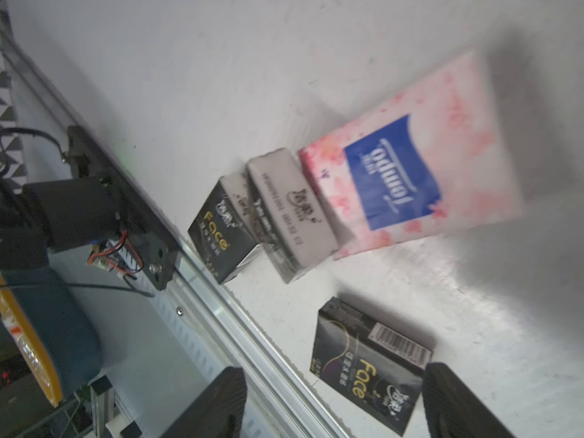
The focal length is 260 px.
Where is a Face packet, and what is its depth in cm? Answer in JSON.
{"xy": [364, 365], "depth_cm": 13.4}
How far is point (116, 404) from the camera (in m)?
0.512
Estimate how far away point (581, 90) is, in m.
0.080
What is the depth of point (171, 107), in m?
0.189
